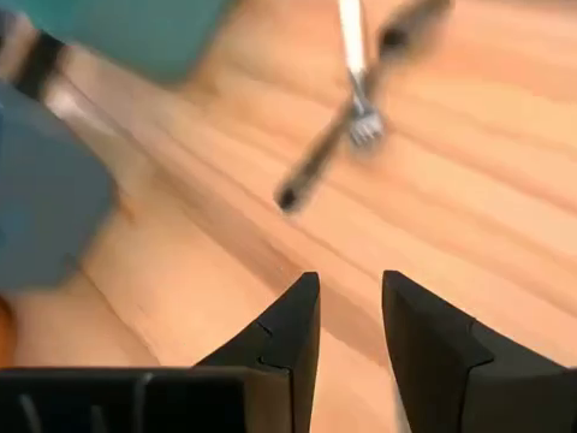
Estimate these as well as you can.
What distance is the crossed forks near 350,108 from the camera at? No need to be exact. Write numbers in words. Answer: Twelve inches
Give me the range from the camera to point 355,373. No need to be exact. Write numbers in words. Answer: Ten inches
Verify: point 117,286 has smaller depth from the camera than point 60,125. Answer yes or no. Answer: Yes
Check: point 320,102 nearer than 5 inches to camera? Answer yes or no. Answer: No
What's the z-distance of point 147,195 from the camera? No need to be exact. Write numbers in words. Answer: Sixteen inches
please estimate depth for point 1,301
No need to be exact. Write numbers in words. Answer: Eighteen inches
